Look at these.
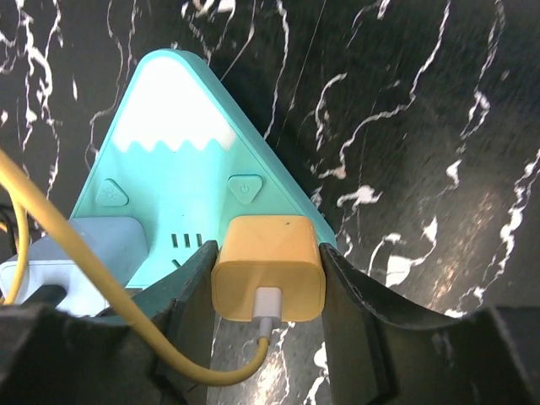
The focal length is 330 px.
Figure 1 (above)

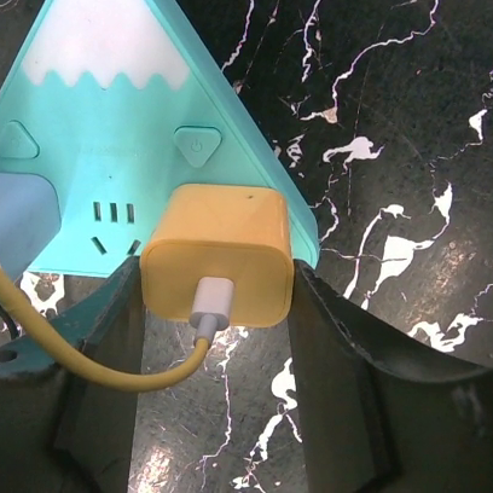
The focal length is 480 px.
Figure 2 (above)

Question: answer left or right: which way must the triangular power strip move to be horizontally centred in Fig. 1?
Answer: Right.

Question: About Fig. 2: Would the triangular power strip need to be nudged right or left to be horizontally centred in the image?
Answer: Right.

